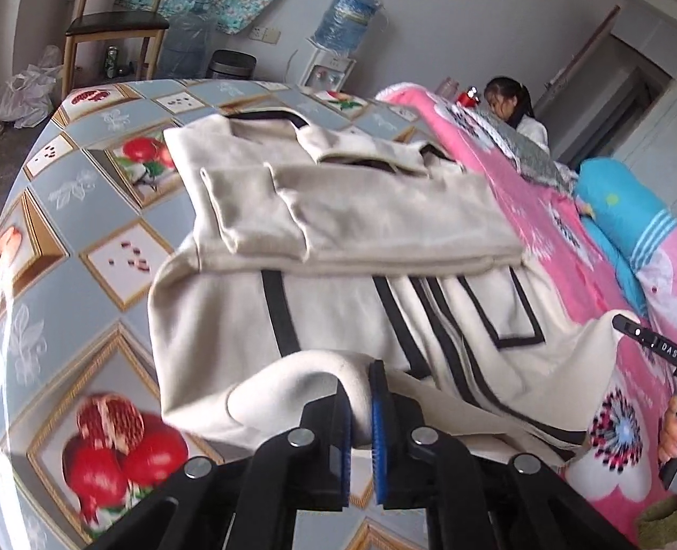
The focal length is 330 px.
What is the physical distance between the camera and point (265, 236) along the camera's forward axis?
0.840 feet

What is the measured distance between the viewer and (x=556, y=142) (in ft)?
9.561

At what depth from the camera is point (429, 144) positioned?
0.526 metres

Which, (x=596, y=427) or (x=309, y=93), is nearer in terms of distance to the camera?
(x=596, y=427)

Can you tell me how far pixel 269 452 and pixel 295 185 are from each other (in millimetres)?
298

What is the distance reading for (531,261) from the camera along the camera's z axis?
42.3 cm

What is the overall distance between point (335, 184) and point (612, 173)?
3.613ft

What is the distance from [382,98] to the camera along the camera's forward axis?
32.34 inches

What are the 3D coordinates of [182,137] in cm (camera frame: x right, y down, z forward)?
(-17.2, -15.2, 30.9)

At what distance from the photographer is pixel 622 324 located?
27.0 centimetres

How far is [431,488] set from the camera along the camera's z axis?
0.063 meters

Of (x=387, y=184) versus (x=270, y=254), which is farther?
(x=387, y=184)

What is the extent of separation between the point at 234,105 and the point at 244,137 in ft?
0.401

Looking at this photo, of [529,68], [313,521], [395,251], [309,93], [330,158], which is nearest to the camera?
[313,521]

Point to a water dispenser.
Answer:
(344, 30)

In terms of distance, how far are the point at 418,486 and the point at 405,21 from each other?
2.272 meters

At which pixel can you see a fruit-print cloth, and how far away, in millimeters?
[88, 232], 215 millimeters

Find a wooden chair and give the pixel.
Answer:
(108, 24)

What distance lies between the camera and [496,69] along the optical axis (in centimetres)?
199.0

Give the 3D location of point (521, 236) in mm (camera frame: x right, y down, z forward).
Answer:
(328, -73, 523)
